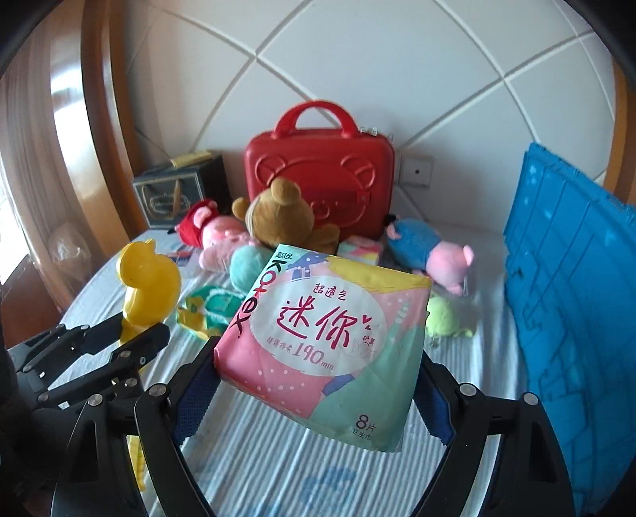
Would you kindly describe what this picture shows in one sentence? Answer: A black gripper holds a colourful soft package above a striped cloth, with plush toys, a red case and a blue plastic crate around it.
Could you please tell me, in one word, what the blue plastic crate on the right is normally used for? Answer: Storage
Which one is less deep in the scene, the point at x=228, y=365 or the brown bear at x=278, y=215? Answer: the point at x=228, y=365
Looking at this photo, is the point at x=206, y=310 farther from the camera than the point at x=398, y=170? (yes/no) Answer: no
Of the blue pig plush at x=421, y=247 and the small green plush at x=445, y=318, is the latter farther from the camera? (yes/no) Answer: no
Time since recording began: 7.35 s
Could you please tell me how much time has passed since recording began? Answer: 7.35 seconds have passed since recording began.
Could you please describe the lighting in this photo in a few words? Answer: Bright, with daylight from the left
